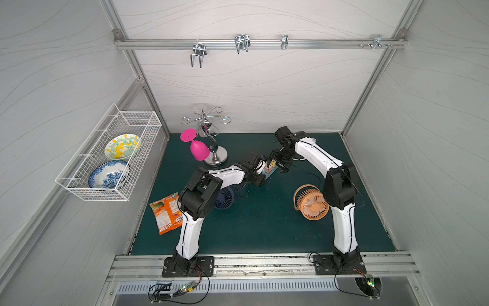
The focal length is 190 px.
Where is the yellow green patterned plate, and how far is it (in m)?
(118, 147), 0.708 m
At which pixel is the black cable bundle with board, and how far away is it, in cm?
(160, 293), 70.1 cm
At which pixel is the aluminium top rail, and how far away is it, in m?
(120, 43), 0.784 m
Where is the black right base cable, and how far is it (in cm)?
(368, 297), 69.1 cm
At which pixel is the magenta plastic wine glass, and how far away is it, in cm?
(200, 151), 93.5 cm
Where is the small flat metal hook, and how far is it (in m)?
(284, 42), 0.803 m
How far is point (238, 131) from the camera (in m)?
1.239
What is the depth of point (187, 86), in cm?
100.7
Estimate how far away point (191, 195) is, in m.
0.551
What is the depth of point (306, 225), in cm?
84.6
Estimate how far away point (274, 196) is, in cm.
94.6
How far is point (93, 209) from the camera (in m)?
0.686
